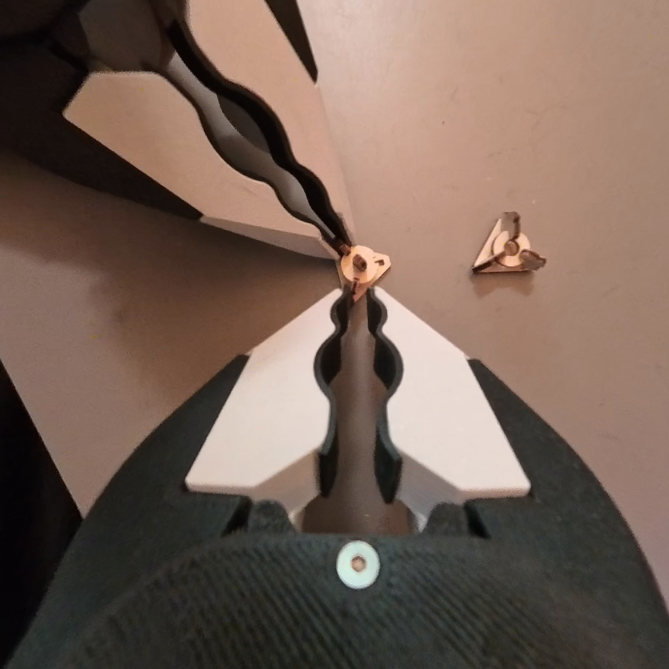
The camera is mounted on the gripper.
### Who's closer to the camera, the surface at x=330, y=513 or the surface at x=4, y=51?
The surface at x=4, y=51.

### Who's closer to the camera, the surface at x=8, y=611 or the surface at x=129, y=472?
The surface at x=129, y=472.

### Who's closer to the camera, the surface at x=571, y=505 or the surface at x=43, y=305?
The surface at x=571, y=505.

